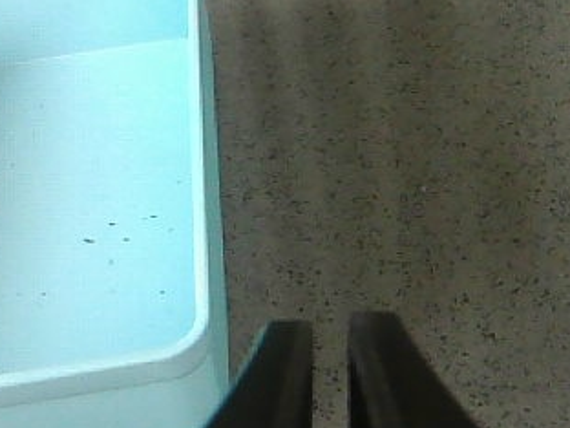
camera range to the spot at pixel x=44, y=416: 30.1 cm
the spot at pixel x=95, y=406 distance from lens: 30.0 cm
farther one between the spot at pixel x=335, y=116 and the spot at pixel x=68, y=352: the spot at pixel x=335, y=116
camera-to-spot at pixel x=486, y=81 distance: 49.8 cm
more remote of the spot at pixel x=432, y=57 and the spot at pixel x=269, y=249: the spot at pixel x=432, y=57
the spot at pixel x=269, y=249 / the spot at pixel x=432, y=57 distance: 16.5 cm
